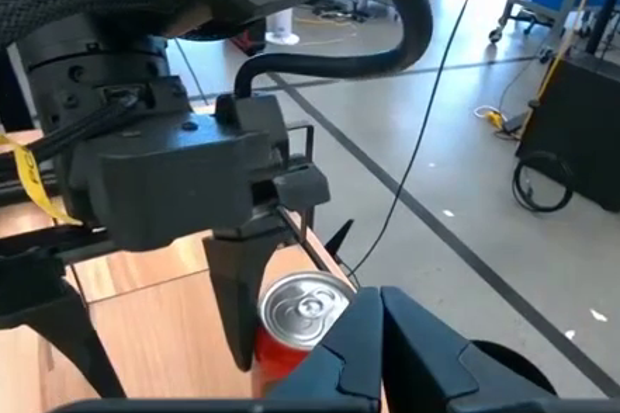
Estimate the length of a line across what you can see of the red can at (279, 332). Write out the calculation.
Real span ≈ 6.3 cm
Opposite edges: (253, 365), (327, 273)
Apparent span = √((327 − 253)² + (365 − 273)²) = 118 px
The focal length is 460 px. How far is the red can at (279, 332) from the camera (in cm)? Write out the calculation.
Depth = focal length × real span / apparent span = 460 × 6.3 / 118 = 24.6 cm
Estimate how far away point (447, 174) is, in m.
2.327
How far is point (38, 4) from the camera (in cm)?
12.9
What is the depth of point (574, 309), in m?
1.664
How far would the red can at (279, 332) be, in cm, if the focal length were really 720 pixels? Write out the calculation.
Depth = focal length × real span / apparent span = 720 × 6.3 / 118 = 38.4 cm
